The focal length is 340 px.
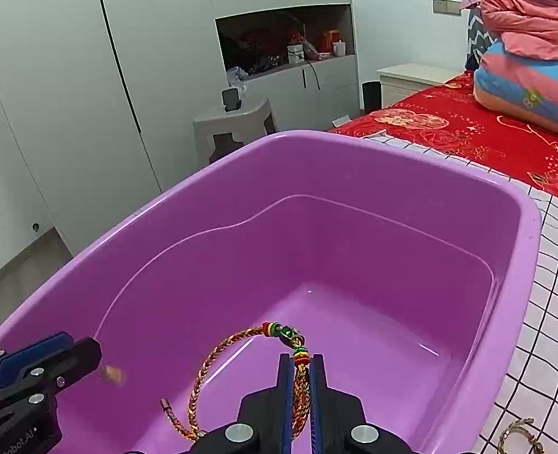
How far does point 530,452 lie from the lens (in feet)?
0.631

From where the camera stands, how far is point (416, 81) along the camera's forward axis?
59.16 inches

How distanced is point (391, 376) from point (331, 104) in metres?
2.106

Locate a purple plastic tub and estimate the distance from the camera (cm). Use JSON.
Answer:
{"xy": [532, 232], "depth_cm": 15.9}

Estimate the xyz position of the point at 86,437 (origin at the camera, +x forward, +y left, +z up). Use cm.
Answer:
(21.4, 17.0, -16.9)

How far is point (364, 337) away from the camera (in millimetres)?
330

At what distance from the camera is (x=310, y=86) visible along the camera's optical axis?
77.12 inches

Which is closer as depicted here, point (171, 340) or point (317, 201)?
point (171, 340)

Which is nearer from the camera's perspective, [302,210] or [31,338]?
[31,338]

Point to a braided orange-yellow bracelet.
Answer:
(220, 376)

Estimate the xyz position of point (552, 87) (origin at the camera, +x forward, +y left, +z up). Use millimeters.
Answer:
(664, -738, 440)

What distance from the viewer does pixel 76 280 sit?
211 millimetres

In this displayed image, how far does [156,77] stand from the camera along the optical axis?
4.425 feet

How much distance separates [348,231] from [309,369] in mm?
231

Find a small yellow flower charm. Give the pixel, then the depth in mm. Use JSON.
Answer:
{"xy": [112, 375], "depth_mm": 240}

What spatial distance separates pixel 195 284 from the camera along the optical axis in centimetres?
29.4

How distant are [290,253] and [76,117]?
1.277 metres

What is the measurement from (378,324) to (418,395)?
92 mm

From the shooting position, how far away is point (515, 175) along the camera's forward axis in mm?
571
